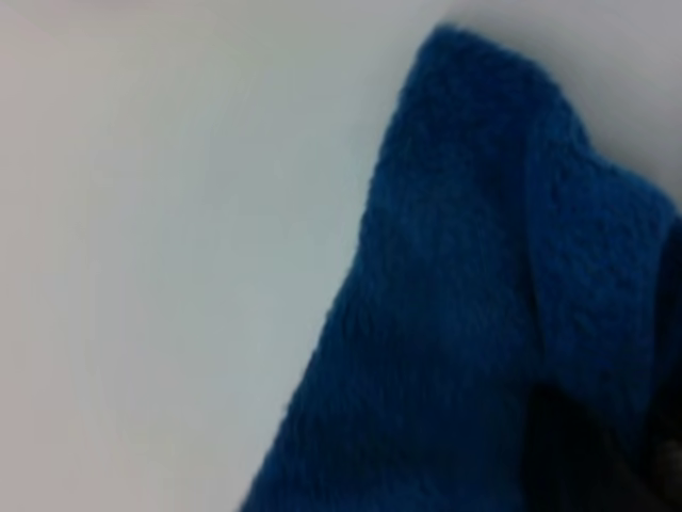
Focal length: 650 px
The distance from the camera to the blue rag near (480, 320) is five inches.
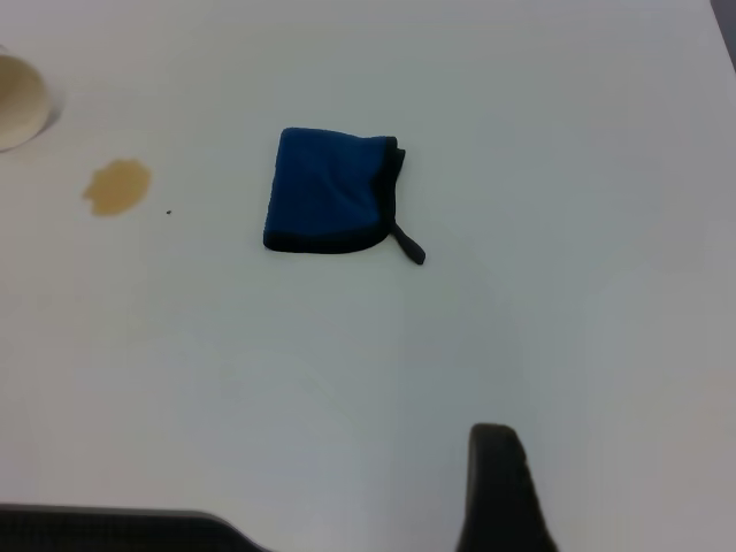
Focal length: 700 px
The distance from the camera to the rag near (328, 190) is twenty-three inches.
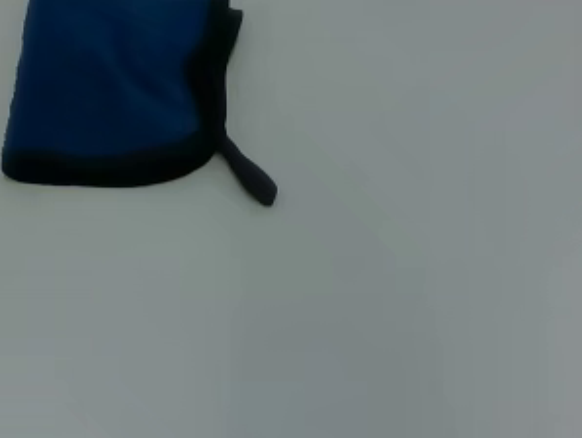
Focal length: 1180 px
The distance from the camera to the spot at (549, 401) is twenty inches.
